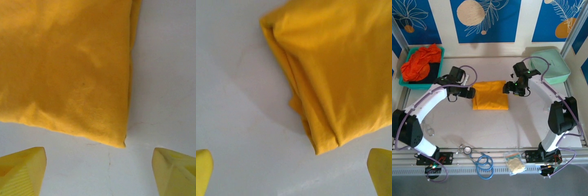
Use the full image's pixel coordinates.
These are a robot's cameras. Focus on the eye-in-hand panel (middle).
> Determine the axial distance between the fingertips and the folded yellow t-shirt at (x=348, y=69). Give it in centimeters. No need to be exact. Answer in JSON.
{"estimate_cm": 15}
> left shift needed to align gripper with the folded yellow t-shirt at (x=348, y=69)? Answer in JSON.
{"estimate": false}
